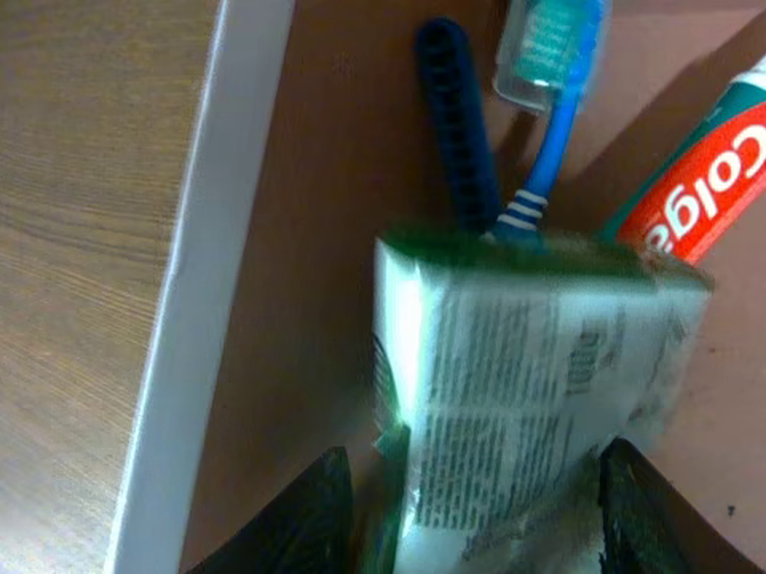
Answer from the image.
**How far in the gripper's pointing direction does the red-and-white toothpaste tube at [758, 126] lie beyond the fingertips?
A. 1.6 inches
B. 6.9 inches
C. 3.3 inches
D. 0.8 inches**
A. 1.6 inches

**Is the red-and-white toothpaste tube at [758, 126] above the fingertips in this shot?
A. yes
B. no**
A. yes

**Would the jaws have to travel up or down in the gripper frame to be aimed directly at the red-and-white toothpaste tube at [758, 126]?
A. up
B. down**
A. up

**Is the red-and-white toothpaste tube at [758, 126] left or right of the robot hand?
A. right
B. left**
A. right

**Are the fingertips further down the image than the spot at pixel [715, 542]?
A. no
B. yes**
A. no

